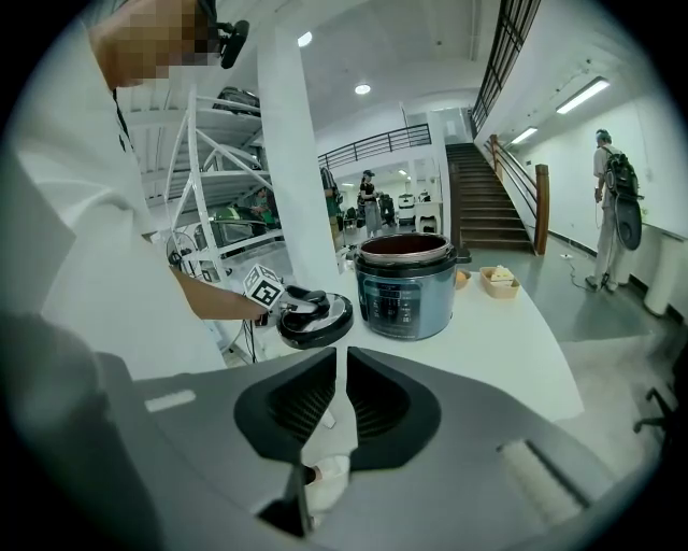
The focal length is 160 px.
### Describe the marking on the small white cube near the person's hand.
Black-and-white square marker pattern

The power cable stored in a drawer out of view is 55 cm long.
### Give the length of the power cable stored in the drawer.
55 cm

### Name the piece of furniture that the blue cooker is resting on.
A white table

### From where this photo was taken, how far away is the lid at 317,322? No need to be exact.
Around 435 mm.

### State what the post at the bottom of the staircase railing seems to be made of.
Wood

